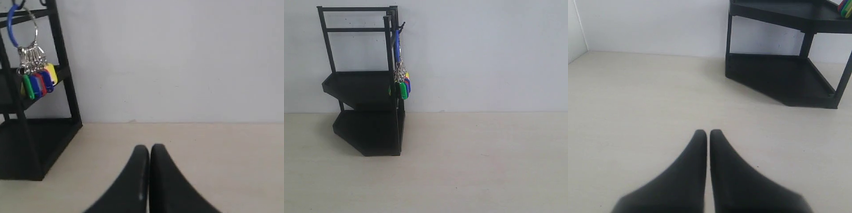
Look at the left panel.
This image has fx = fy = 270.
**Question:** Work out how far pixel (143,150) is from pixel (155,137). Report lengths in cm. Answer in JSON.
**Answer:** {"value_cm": 57.3}

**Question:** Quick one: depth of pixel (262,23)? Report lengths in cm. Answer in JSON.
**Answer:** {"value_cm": 56.8}

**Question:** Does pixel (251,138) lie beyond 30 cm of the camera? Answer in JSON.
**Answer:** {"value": true}

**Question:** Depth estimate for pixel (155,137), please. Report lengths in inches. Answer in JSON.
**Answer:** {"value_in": 26.7}

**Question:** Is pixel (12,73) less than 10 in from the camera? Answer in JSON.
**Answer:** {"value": false}

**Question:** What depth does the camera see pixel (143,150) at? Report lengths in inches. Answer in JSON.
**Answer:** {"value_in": 4.3}

